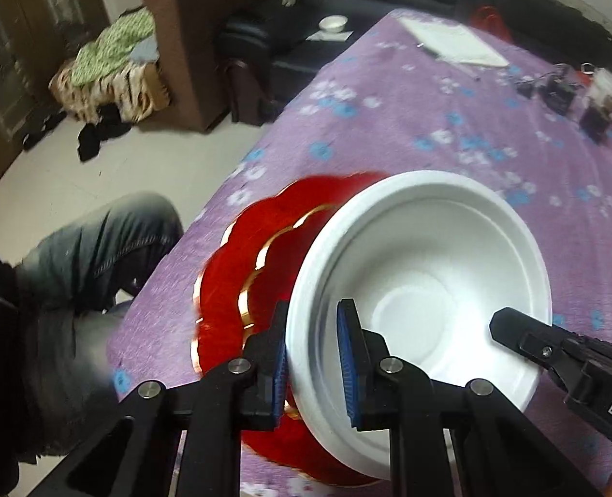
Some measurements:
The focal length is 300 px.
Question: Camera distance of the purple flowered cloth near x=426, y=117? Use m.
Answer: 0.306 m.

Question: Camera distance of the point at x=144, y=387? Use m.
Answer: 0.068 m.

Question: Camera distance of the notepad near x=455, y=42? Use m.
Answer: 0.423 m.

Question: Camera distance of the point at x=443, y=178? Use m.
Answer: 0.114 m.

